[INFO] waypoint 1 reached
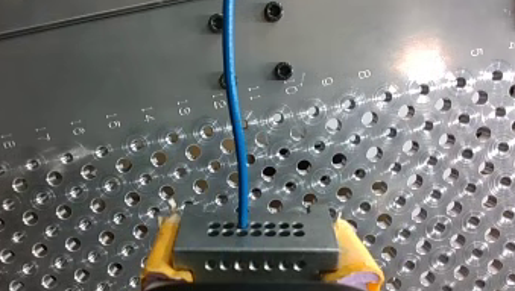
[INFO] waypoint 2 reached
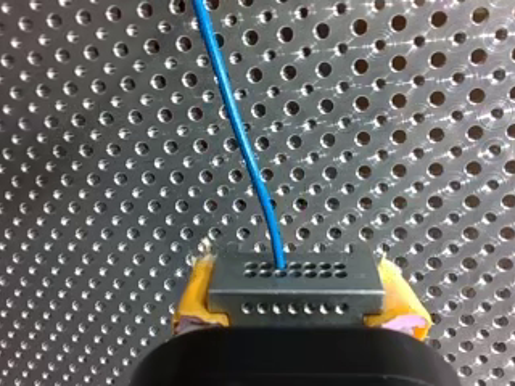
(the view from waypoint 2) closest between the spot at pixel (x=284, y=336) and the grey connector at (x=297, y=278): The spot at pixel (x=284, y=336)
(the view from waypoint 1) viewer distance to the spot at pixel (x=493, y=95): 25.5 cm
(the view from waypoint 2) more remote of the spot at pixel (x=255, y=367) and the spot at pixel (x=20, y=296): The spot at pixel (x=20, y=296)
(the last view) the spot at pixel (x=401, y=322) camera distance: 11.0 cm
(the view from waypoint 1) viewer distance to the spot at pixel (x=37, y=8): 24.4 cm
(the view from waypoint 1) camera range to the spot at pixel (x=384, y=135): 25.8 cm
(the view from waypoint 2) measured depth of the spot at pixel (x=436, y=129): 26.8 cm
